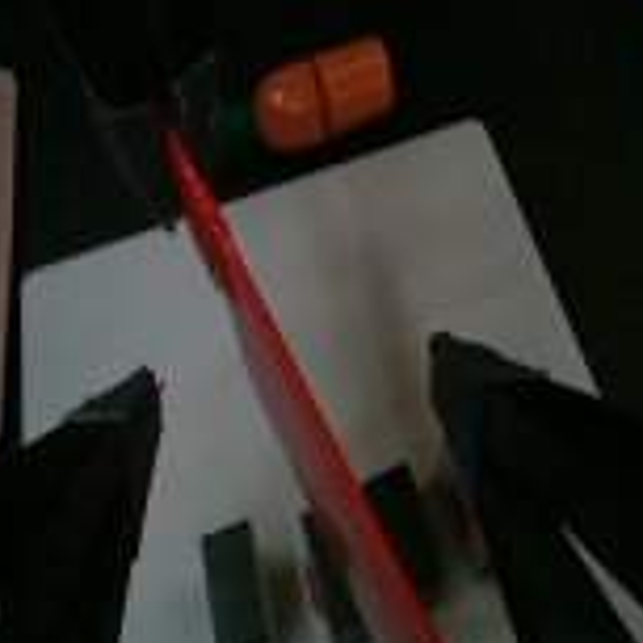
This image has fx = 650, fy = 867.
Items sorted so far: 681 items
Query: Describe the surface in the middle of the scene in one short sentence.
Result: It is a pale, flat board with rounded corners lying on a dark surface.
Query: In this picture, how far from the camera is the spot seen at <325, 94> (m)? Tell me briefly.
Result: Looks like 0.308 m.
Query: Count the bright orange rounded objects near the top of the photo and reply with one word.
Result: One
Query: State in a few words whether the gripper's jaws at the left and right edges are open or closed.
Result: They are open.
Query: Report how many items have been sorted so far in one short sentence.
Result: So far, 681 items have been sorted.
